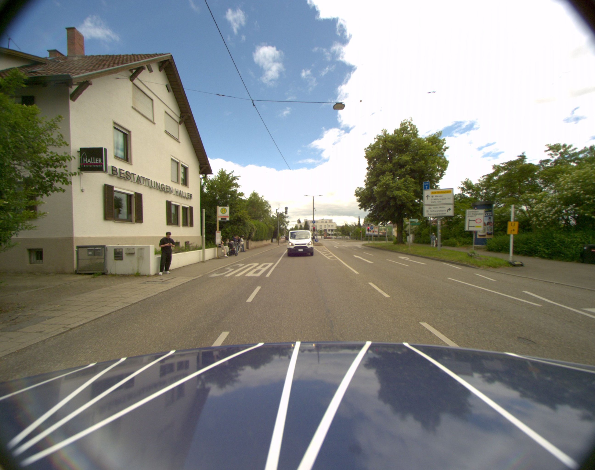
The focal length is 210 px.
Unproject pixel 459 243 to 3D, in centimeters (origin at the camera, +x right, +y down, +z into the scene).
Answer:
(1706, 65, 2212)

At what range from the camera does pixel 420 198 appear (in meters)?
22.9

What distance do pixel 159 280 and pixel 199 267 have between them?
9.74ft

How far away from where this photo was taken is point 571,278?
801 centimetres

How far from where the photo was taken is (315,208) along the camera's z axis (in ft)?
125

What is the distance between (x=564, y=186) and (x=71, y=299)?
2105 centimetres

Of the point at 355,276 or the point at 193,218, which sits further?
the point at 193,218

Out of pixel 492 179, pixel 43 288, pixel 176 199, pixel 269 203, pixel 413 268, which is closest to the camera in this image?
pixel 43 288

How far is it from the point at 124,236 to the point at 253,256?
334 inches

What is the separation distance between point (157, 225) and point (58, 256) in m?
5.03

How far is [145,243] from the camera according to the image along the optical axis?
11.8 m

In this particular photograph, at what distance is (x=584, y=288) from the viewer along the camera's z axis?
6773 mm

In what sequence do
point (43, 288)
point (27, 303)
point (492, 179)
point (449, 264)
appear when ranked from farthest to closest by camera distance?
point (492, 179)
point (449, 264)
point (43, 288)
point (27, 303)

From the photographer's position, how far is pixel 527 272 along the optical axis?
931 cm

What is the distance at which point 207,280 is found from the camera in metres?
8.23

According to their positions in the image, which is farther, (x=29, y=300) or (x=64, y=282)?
(x=64, y=282)

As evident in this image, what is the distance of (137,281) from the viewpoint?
777 centimetres

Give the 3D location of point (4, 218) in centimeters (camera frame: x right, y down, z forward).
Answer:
(-581, -37, 412)

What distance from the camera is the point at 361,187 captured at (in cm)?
2596

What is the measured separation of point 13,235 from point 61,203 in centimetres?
547

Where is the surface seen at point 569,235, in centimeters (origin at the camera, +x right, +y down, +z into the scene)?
(1515, -8, 1168)

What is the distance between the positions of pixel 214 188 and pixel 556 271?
22.2m

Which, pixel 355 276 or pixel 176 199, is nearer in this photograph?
pixel 355 276
